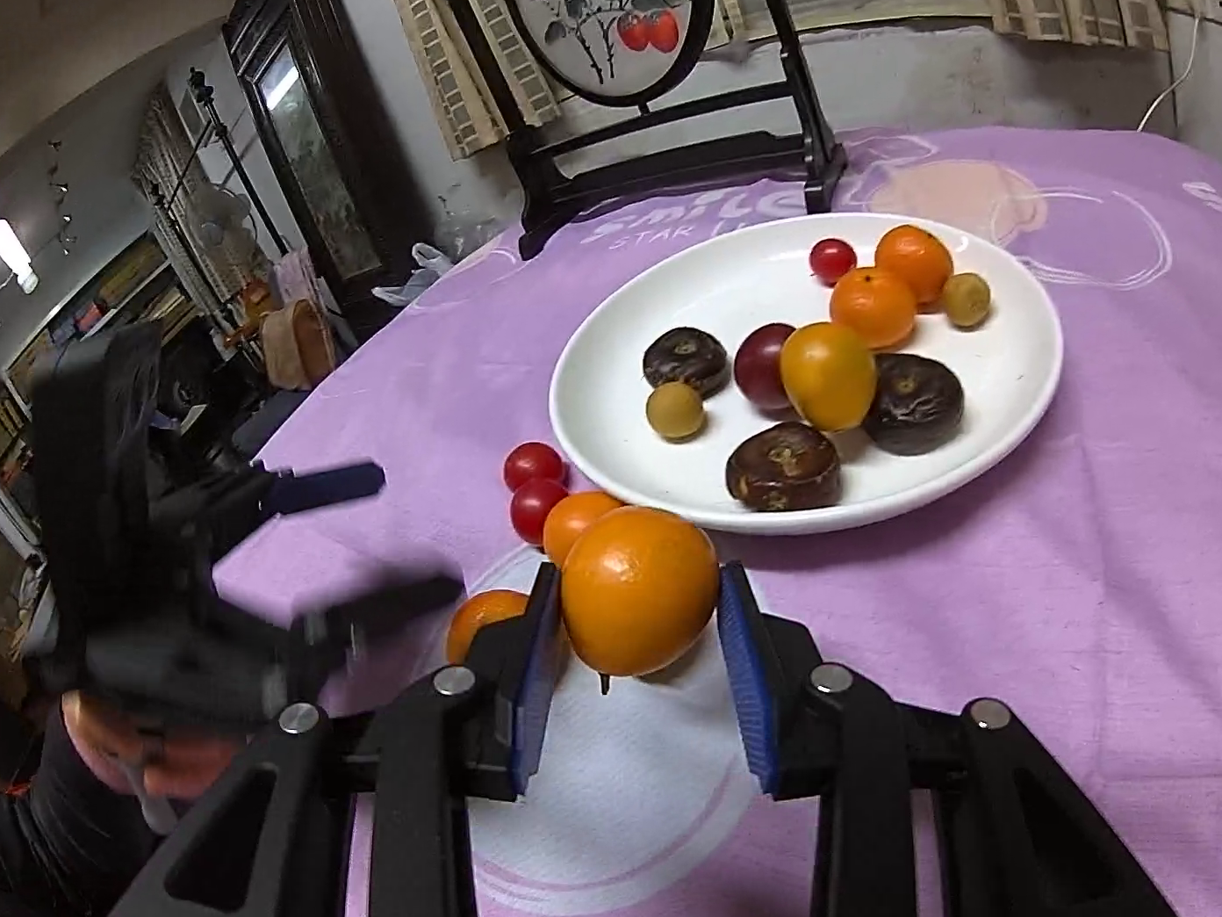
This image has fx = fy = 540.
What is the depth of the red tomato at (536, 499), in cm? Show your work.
Physical size ≈ 2.8 cm
Edge pixels: (518, 535), (548, 478)
Size in pixels = √((548 - 518)² + (535 - 478)²) = 64 px
Depth = focal length · physical size / size in pixels = 540 · 2.8 / 64 = 23.6 cm
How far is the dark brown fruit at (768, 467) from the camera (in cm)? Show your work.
Physical size ≈ 4.0 cm
Edge pixels: (726, 471), (839, 462)
Size in pixels = √((839 - 726)² + (471 - 462)²) = 113 px
Depth = focal length · physical size / size in pixels = 540 · 4.0 / 113 = 19.1 cm
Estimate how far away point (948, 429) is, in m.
0.18
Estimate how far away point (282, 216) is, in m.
1.60
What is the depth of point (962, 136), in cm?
41.1
